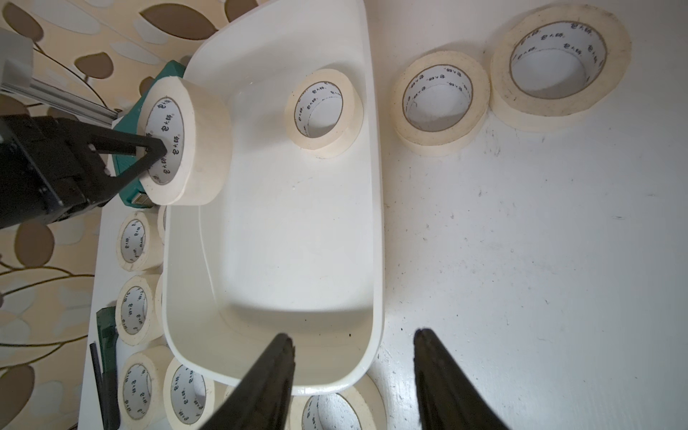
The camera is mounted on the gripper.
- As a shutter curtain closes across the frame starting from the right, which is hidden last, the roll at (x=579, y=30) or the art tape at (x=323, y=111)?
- The art tape
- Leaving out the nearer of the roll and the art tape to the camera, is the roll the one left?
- No
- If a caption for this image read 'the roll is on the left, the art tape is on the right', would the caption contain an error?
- Yes
